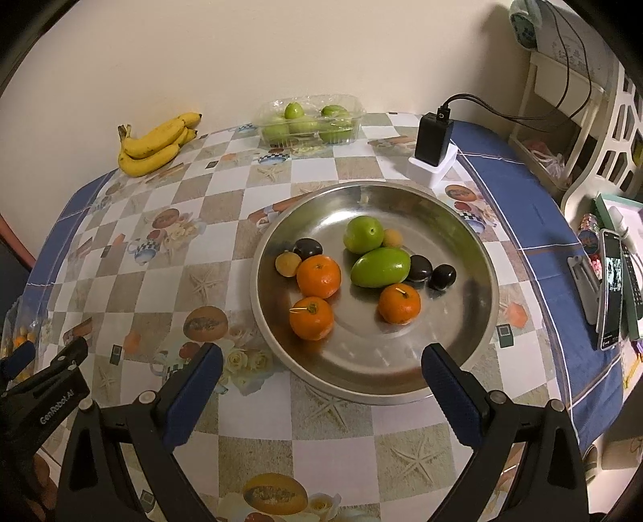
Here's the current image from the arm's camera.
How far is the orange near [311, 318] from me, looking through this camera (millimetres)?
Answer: About 194 mm.
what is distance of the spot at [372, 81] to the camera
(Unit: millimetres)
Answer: The depth is 396 mm.
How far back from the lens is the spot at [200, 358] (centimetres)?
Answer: About 8.7 cm from the camera.
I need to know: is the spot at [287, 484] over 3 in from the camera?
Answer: yes
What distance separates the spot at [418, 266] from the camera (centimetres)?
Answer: The depth is 22.5 cm.
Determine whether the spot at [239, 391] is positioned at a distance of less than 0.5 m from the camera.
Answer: yes
